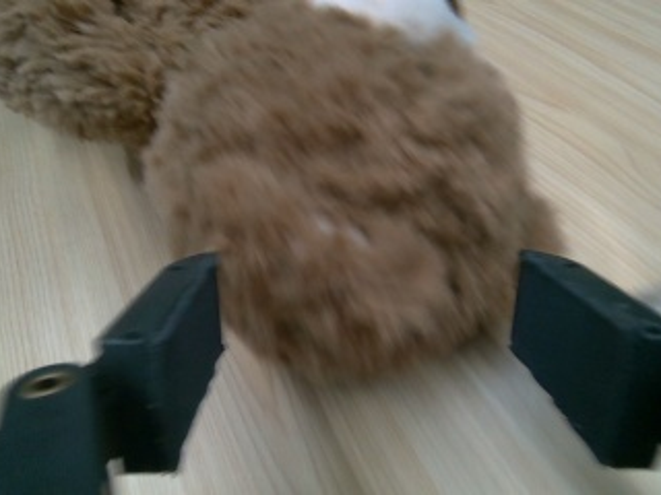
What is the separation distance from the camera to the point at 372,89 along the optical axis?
0.148 metres

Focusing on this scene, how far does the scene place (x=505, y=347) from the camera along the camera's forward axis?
18.1 centimetres

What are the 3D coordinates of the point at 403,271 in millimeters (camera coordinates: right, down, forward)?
(24, 8, 146)

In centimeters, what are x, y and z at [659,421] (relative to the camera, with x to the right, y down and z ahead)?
(5.2, 2.8, 7.1)

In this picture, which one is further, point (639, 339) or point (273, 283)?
point (273, 283)

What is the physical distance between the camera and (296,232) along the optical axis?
0.467 feet

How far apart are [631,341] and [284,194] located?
103mm

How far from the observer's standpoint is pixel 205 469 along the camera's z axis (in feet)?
0.517

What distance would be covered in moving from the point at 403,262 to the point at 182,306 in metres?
0.085

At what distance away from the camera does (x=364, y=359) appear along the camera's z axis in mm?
150

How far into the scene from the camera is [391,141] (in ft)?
0.478

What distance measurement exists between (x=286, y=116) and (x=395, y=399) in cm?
11.0

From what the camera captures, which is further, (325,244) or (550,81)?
(550,81)

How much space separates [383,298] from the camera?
145mm

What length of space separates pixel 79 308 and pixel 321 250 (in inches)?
5.05

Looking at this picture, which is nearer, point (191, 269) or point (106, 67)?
point (191, 269)

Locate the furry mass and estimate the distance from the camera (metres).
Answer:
(345, 207), 0.146 metres

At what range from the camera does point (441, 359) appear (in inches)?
7.07
